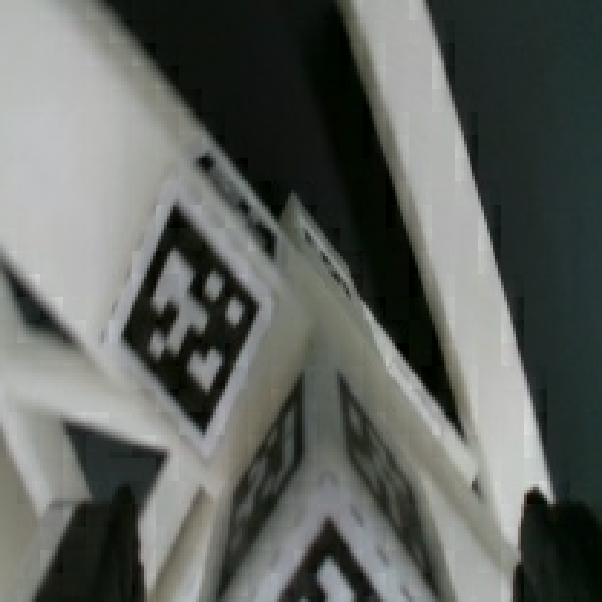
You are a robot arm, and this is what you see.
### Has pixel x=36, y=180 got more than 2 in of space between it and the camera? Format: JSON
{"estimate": true}

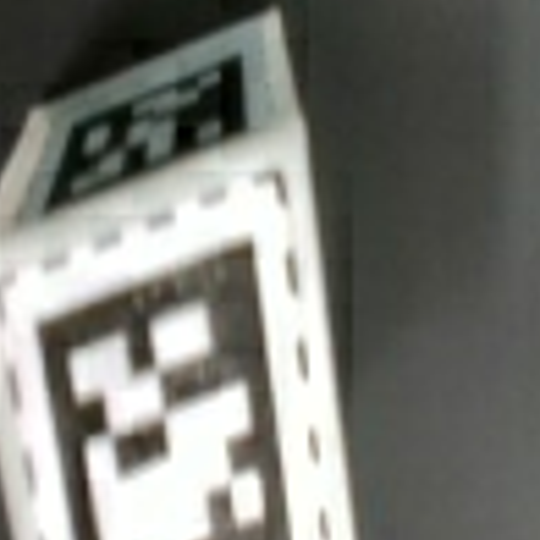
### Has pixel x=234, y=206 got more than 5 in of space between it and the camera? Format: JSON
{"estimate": false}

